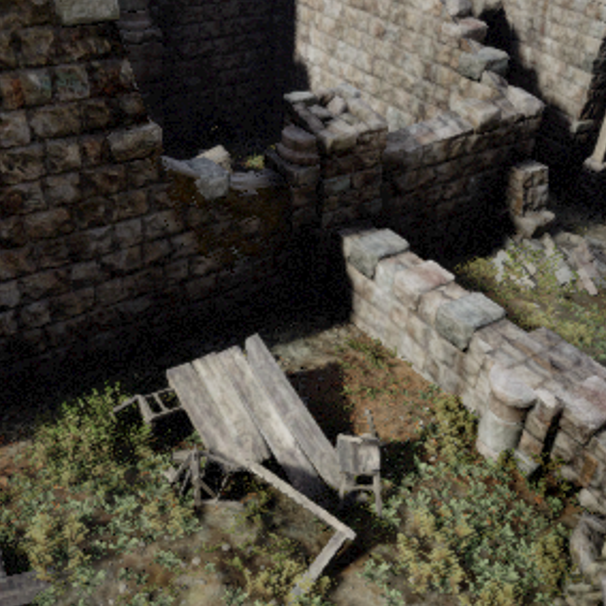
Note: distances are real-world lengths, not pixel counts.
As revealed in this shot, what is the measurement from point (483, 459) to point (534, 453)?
2.48 ft

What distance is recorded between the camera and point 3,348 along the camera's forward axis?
10316 millimetres

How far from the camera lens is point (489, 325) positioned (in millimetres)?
10216

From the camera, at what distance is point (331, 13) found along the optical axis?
18.3 m

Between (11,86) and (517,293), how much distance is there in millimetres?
9737

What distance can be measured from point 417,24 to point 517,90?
10.3 ft

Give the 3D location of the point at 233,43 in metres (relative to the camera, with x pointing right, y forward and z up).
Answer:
(-1.98, 20.11, 7.59)

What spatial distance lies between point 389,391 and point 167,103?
12.7 meters

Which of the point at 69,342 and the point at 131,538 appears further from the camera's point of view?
the point at 69,342

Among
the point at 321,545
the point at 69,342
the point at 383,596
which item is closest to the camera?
the point at 383,596

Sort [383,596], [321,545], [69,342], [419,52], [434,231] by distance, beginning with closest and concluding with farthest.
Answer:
[383,596], [321,545], [69,342], [434,231], [419,52]

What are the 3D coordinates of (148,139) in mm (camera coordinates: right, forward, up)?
(-2171, 9790, 2312)

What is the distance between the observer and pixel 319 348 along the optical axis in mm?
12068

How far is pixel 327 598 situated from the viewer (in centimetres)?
791

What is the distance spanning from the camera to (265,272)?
12414 mm

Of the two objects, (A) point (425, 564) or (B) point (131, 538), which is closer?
(A) point (425, 564)

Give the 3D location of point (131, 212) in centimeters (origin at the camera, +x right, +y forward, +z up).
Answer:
(-255, 1034, 135)

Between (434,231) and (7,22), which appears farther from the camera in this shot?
(434,231)

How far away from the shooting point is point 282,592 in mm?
7851

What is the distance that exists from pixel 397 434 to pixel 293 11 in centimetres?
1421

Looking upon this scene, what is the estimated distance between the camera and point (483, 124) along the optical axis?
13.6 m

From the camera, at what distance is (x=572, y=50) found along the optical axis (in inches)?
698

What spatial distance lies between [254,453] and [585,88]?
45.4 feet
